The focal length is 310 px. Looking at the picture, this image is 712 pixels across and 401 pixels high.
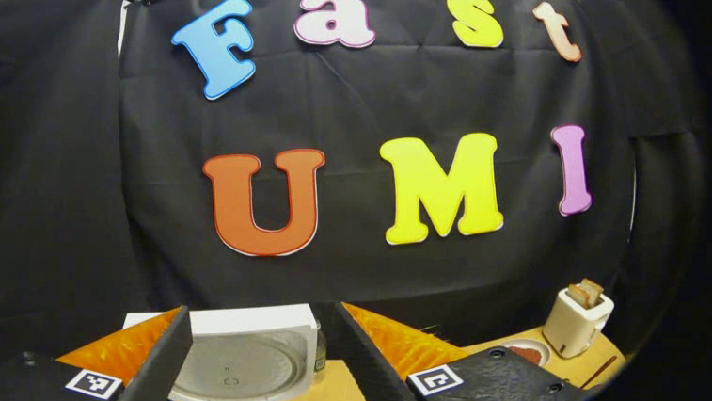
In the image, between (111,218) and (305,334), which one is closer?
(305,334)

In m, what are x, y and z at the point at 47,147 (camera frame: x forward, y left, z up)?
(0.412, 0.709, 0.131)

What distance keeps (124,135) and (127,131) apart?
15 mm

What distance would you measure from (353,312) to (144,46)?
40.01 inches

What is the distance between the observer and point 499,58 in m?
0.751

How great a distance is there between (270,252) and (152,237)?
0.337 metres

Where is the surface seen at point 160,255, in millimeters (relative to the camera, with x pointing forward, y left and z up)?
(692, 528, -189)

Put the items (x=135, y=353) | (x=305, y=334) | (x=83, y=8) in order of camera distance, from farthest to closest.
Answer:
(x=83, y=8)
(x=305, y=334)
(x=135, y=353)

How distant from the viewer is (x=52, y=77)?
39.5 centimetres

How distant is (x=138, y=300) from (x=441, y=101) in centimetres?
104.8

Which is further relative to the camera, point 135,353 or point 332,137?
point 332,137

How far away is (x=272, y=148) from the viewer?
2.384 feet

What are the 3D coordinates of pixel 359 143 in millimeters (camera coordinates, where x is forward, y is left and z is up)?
(748, -13, 161)

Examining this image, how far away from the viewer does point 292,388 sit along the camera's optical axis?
0.330 m

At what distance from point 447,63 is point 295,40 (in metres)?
0.438

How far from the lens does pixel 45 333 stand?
350 millimetres

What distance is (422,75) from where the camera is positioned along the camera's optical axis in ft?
2.468

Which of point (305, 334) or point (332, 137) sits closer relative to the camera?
point (305, 334)

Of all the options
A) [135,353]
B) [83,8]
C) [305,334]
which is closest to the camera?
[135,353]

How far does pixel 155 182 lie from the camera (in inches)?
26.47

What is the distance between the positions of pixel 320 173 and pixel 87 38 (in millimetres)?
838

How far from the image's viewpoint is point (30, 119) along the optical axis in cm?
35.6

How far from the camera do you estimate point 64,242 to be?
0.453 m
